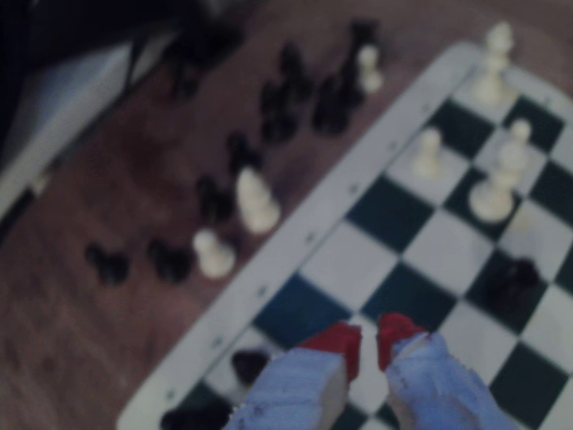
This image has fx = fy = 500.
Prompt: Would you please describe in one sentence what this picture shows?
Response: A gripper with red and blue fingers is held over a green and white chessboard with a few pieces on it, while more black and white pieces stand beside it on a brown wooden surface.

Prompt: Please report the distance between the lens and the point at [237, 58]. Use cm.
Response: 32.8 cm.

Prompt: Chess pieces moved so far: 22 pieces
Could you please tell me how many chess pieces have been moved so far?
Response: 22 pieces

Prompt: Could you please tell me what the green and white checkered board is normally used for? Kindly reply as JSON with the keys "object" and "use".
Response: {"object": "checkered board", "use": "playing chess"}

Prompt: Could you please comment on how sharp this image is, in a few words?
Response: Blurry and out of focus.

